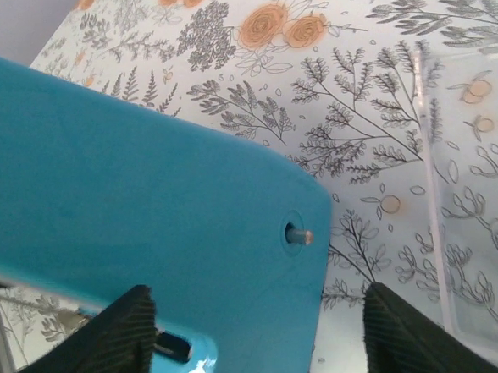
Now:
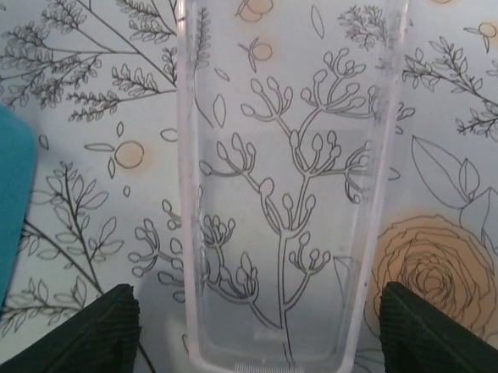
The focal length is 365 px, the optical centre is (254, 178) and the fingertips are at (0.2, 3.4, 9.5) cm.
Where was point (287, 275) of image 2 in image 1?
out of view
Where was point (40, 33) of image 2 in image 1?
[326, 130]
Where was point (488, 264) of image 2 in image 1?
out of view
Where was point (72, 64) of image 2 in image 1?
[347, 148]
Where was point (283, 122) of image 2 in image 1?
out of view
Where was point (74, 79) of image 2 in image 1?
[349, 157]
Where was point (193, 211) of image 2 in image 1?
[440, 241]
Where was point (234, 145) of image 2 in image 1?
[466, 195]
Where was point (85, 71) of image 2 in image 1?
[356, 151]
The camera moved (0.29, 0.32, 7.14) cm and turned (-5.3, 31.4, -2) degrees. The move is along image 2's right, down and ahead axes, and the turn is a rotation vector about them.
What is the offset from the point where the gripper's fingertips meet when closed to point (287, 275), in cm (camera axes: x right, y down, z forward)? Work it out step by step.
Same point in image 1: out of view, so can't triangulate
Depth by eye ≈ 10.1 cm
Right of the camera = (x − centre x) × depth / focal length = (287 − 254) × 10.1 / 365 = 0.9 cm
Down from the camera = (y − centre y) × depth / focal length = (275 − 178) × 10.1 / 365 = 2.7 cm
From the fingertips = (right, down, depth) − fingertips = (0.9, 2.7, 10.1) − (0.2, 3.4, 9.5) = (0.7, -0.7, 0.6) cm
Would closing now pinch that exact spot? maybe
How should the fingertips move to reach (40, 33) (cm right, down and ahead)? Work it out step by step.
Same point in image 1: (326, 130)
Lens distortion: small
Without the rotation = (326, 130) rotated by (5.3, -31.4, 2) degrees = (121, 90)
Disparity in x = 121 − 40 = 81 px
Pixels from centre = 121 − 254 = -133 px
Depth = (focal length × move right − pixels from centre × move ahead) / disparity = (365 × 0.29 − (-133) × 7.14) / 81 = (105.85 − (-949.62)) / 81 = 1055.47 / 81 = 13.0 cm
Right of the camera ≈ -7.7 cm
Down from the camera ≈ -5.3 cm
From the fingertips = (right, down, depth) − fingertips = (-7.7, -5.3, 13.0) − (0.2, 3.4, 9.5) = (-7.9, -8.7, 3.5) cm
Would closing now pinch that exact spot? no
